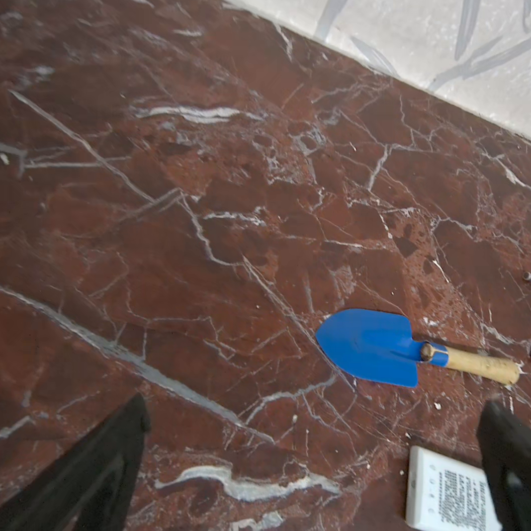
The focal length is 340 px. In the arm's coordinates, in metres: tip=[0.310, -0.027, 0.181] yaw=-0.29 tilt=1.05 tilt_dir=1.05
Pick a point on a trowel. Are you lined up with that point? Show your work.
Trowel: pixel (368, 341)
Where the gripper would land if lowered vertically: (212, 437)
Error right in the picture ≈ 0.123 m
Error up in the picture ≈ 0.069 m
Picture right, in the arm's axes = (cos(yaw), sin(yaw)) = (cos(-0.29), sin(-0.29)) = (0.958, -0.286)
Picture up, in the arm's axes = (-sin(yaw), cos(yaw)) = (0.286, 0.958)
Move = error right × picture right + error up × picture up = 0.123 × (0.958, -0.286) + 0.069 × (0.286, 0.958) = (0.138, 0.031) m
New position = tip + move = (0.310, -0.027) + (0.138, 0.031) = (0.448, 0.004) m
Length of the move = √(0.138² + 0.031²) = 0.141 m
Lined up (within 0.02 m)? 0.141 ≥ 0.02, so no
